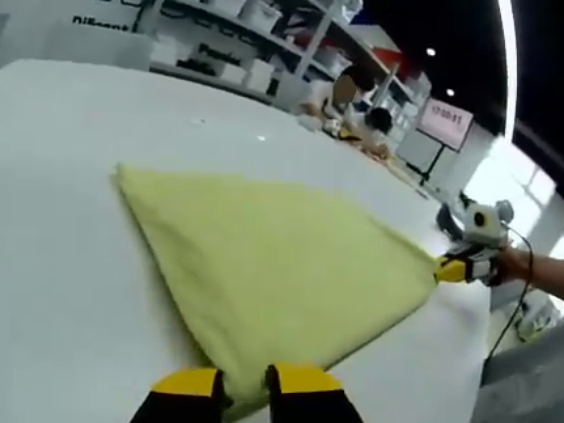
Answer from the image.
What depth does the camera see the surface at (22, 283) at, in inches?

about 3.7 inches

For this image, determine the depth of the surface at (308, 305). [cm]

about 18.7 centimetres

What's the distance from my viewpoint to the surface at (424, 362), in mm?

about 205 millimetres

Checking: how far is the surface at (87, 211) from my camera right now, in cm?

about 16.4 centimetres

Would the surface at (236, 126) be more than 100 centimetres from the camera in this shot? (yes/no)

no

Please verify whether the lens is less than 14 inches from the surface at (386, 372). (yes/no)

yes

